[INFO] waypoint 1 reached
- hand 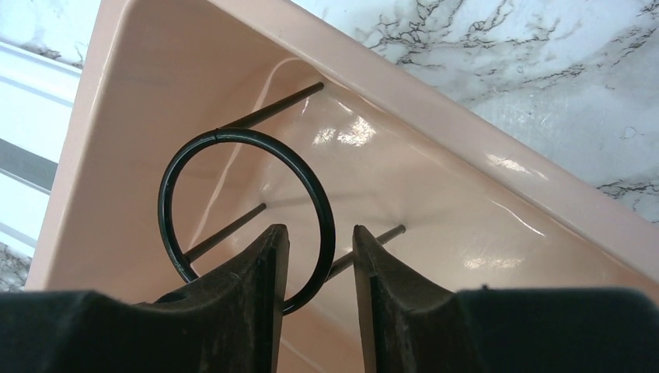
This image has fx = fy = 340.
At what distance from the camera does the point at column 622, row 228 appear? 4.2 inches
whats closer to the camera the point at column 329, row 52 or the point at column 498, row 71 the point at column 329, row 52
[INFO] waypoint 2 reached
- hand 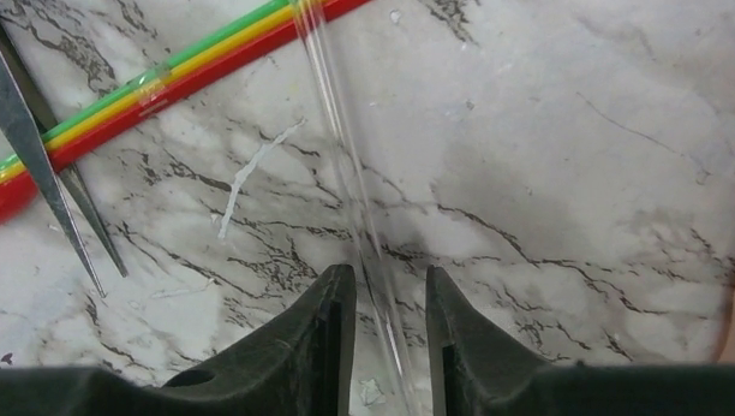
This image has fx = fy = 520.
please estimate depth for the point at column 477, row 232 6.0 inches
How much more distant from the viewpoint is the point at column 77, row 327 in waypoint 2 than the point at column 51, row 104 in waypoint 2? 1.0 inches
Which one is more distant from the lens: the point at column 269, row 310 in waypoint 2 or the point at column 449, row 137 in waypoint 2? the point at column 269, row 310 in waypoint 2
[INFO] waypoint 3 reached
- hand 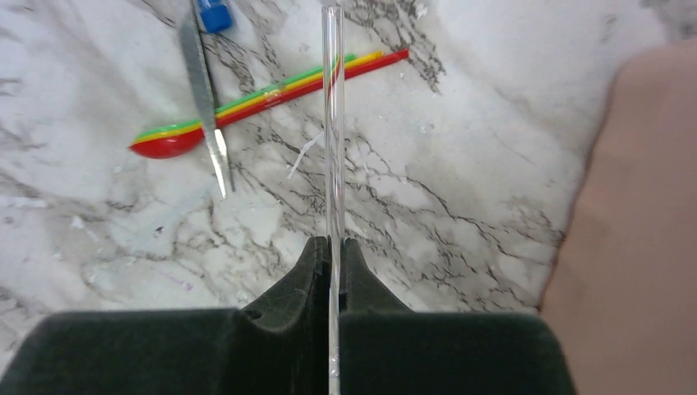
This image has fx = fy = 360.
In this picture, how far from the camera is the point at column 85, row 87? 6.9 inches
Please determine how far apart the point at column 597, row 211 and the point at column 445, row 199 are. 2.8 inches
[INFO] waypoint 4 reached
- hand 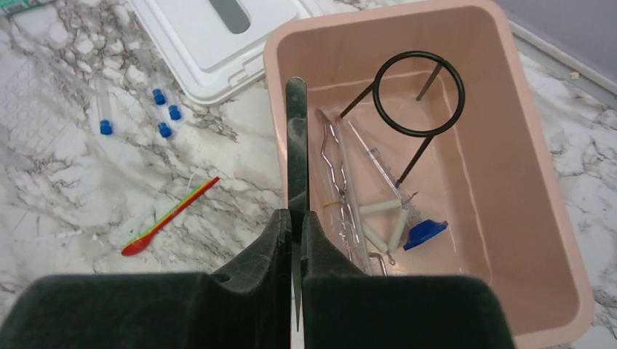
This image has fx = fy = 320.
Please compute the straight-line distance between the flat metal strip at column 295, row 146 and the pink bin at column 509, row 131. 9.1 inches
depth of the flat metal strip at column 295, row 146 5.5 inches
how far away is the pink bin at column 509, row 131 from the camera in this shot 11.0 inches
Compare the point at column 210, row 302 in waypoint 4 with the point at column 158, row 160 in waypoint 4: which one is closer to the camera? the point at column 210, row 302 in waypoint 4
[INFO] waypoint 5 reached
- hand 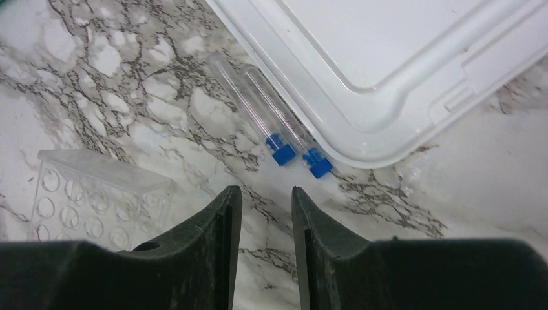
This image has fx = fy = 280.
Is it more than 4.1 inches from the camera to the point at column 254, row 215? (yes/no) yes
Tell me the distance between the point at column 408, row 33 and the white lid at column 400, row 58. 0.5 inches
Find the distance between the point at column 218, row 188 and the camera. 7.5 inches
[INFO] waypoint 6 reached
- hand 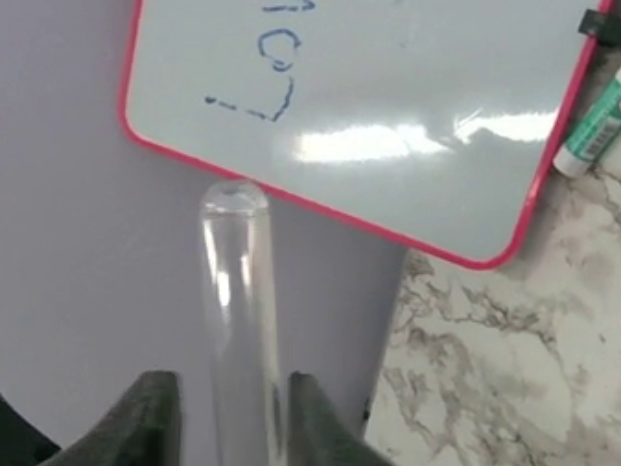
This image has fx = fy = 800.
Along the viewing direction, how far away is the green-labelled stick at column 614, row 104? 17.5 inches
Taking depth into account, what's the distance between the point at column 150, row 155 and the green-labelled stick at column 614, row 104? 12.9 inches
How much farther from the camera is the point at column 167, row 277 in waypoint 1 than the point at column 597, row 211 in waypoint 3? 2.4 inches
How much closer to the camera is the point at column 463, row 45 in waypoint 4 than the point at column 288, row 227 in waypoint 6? 13.8 inches
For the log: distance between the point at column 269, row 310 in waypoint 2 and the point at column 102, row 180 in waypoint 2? 2.3 inches
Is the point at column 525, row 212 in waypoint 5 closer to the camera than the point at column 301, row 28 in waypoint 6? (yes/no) yes
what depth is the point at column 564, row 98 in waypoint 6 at 18.5 inches
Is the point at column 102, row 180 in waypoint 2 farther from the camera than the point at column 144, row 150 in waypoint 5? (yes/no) no
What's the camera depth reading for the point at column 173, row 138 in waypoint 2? 5.6 inches
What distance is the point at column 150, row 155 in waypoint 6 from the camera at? 23.9 inches
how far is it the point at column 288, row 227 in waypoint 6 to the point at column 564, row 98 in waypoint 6 10.2 inches
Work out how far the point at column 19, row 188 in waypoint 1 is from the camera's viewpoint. 13.6 inches
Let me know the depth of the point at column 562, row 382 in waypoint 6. 18.6 inches
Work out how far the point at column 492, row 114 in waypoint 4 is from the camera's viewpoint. 11.7 inches
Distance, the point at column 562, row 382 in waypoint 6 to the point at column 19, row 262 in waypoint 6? 15.4 inches
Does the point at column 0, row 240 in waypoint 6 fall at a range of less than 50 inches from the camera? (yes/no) yes
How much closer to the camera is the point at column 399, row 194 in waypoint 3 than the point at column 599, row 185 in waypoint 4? 7.8 inches
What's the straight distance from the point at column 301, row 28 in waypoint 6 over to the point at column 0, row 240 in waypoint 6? 10.5 inches
